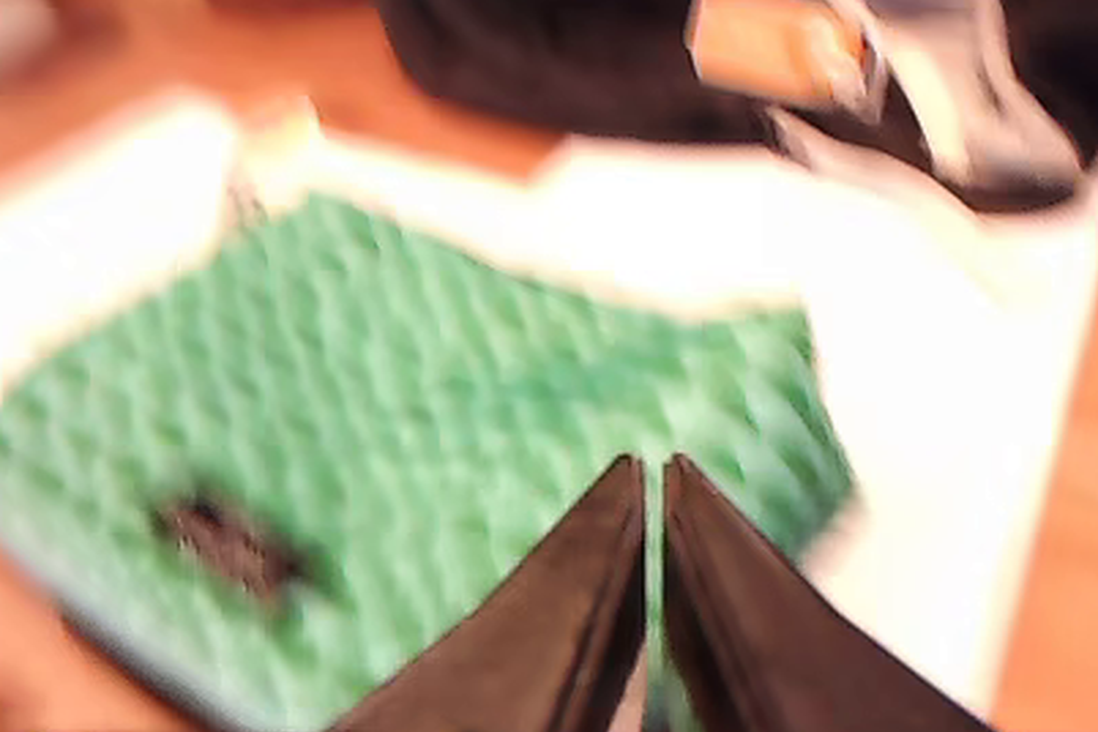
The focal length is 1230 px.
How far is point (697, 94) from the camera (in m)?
0.490
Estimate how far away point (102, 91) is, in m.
0.636
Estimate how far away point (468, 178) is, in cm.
49.6
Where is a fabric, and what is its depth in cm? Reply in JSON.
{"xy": [391, 405], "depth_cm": 32.8}
